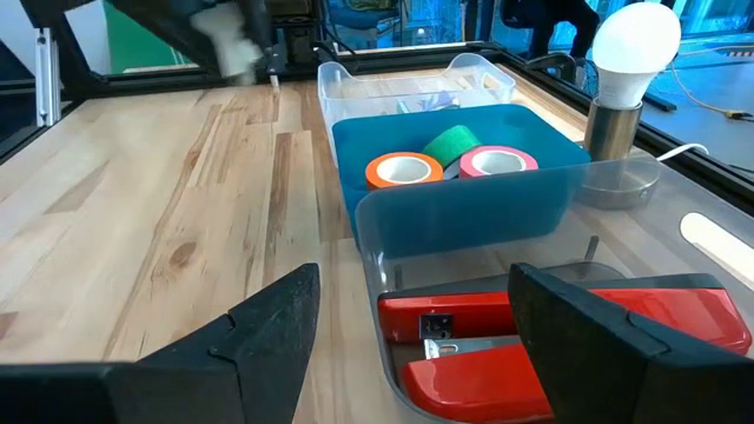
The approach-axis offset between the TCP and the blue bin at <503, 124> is 28.0 centimeters.
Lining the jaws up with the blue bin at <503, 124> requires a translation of 10.5 centimeters to the right and 0.5 centimeters up.
